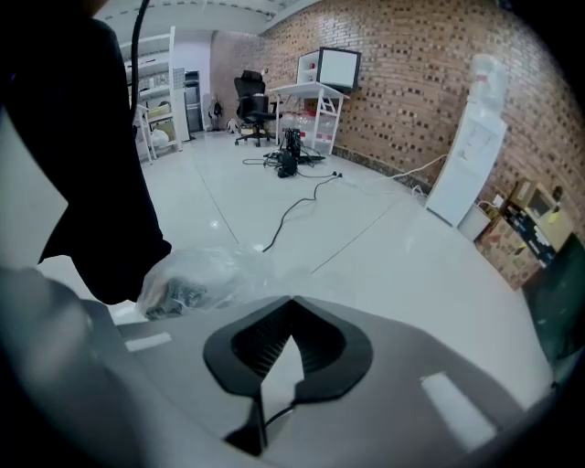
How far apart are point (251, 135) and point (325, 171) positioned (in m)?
1.47

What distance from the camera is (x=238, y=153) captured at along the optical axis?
1.39m

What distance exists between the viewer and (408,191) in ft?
3.36

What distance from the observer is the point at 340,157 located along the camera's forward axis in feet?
5.23

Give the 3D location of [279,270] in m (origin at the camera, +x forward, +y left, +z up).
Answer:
(0.377, 0.037, -0.115)

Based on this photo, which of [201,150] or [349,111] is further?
[201,150]

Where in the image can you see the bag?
[196,278]

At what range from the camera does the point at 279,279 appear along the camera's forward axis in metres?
0.35

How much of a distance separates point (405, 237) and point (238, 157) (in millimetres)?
1477

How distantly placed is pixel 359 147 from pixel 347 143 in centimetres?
16.5

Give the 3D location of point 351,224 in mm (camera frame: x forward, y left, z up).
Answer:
(569, -256, 20)

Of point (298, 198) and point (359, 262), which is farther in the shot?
point (298, 198)

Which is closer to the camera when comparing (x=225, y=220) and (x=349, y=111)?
(x=225, y=220)

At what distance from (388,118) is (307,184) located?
4.038ft

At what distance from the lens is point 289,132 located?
44.29 inches

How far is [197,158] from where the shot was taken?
124.6 centimetres

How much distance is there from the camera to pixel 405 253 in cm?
46.5

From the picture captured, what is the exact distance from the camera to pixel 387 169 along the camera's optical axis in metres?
1.25
